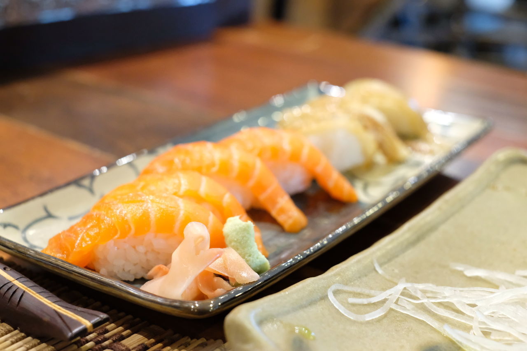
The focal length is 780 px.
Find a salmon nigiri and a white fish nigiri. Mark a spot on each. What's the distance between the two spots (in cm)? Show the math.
Salmon nigiri: pixel (131, 234), depth ≈ 32.9 cm
White fish nigiri: pixel (387, 105), depth ≈ 49.6 cm
Offset across the image ≈ 15.2 cm
Depth offset = 49.6 - 32.9 = 16.7 cm
Total distance = √(offset across the image² + depth offset²) = √(15.2² + 16.7²) = 22.6 cm
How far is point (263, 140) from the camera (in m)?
0.406
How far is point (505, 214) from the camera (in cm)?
38.0
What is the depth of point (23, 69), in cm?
59.2
